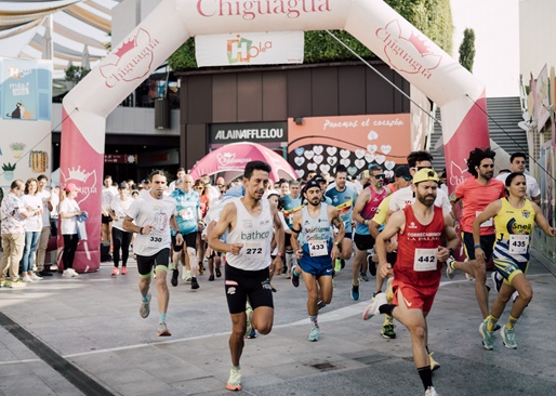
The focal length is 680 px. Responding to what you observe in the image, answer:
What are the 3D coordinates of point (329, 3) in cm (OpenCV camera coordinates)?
(99, -374, 1303)

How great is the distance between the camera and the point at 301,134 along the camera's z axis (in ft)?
76.2

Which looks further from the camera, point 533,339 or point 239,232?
point 533,339

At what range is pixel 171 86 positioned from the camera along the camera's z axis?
28.7m

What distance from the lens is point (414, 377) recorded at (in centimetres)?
601

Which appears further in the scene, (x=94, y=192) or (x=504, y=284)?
(x=94, y=192)

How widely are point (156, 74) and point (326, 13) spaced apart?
55.4 feet

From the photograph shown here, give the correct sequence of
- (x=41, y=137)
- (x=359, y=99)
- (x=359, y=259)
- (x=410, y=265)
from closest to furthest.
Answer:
1. (x=410, y=265)
2. (x=359, y=259)
3. (x=41, y=137)
4. (x=359, y=99)

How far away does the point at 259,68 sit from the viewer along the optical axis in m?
23.5

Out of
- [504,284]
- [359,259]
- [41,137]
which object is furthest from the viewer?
[41,137]

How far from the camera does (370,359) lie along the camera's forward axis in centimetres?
662

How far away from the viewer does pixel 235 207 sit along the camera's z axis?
5.89m

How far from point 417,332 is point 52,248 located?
1101cm

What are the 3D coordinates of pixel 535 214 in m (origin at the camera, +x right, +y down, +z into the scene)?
(2.63, 0.17, 6.96)

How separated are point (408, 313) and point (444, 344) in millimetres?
2000

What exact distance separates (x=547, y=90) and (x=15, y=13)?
19648 mm

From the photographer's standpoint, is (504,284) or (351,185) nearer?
(504,284)

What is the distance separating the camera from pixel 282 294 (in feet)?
36.1

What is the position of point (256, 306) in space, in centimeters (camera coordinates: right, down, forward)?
(-18, 92, 579)

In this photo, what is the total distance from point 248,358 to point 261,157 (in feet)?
36.5

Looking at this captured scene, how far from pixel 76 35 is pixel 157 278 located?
3199 cm

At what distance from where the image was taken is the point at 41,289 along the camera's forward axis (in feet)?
39.1

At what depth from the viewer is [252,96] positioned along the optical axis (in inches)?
934
